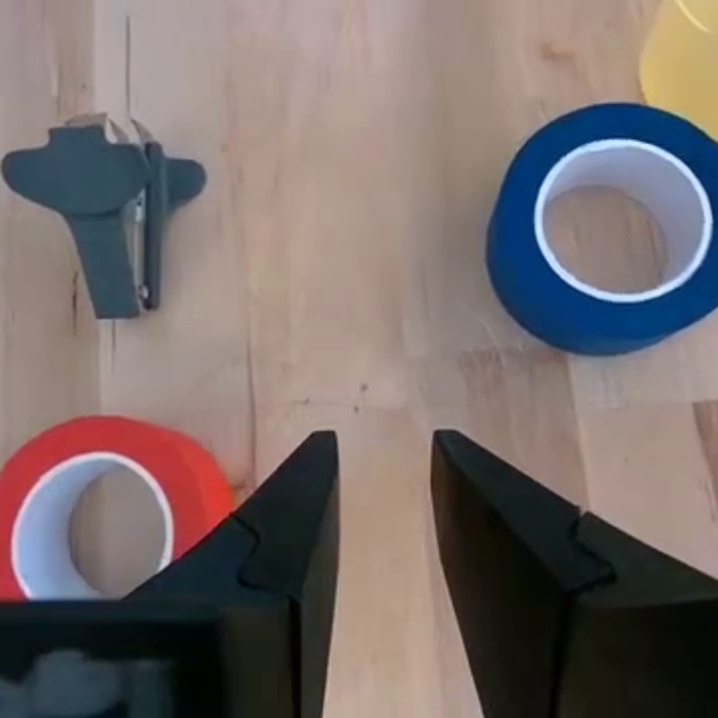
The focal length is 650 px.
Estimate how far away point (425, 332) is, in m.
0.183
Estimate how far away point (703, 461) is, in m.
0.169
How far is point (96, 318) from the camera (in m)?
0.183
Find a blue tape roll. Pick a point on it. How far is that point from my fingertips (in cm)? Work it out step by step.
Where the fingertips would meet: at (401, 466), depth ~ 10.9 cm
Blue tape roll: at (627, 148), depth ~ 16.2 cm
Forward = object depth - fingertip depth = 16.2 - 10.9 = 5.3 cm
Right of the fingertips ~ 6.2 cm
Down from the fingertips ~ -7.0 cm
Straight-line distance = sqrt(forward**2 + right**2 + down**2) = sqrt(5.3**2 + 6.2**2 + (-7.0)**2) = 10.7 cm
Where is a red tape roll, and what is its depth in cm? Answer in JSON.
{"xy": [94, 445], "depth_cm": 16.4}
